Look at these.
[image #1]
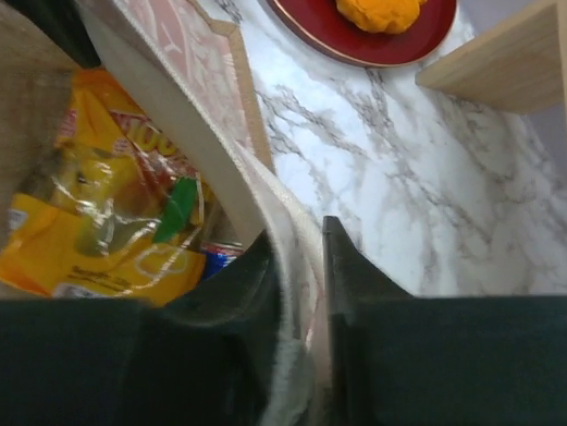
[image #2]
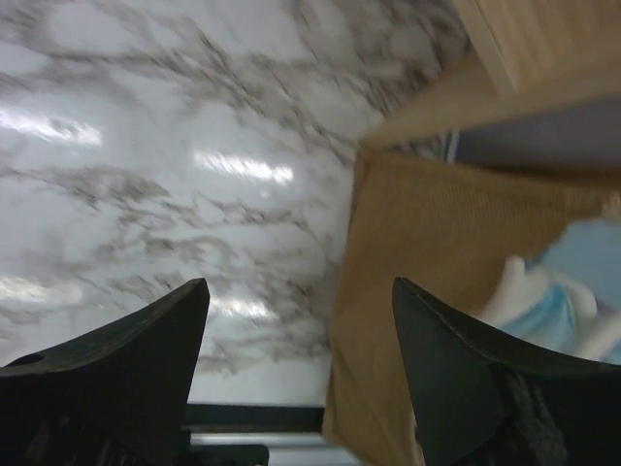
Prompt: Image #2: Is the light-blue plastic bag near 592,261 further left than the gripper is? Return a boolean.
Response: False

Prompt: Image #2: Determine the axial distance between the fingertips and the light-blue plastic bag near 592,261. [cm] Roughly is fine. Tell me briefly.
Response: About 3 centimeters, forward only.

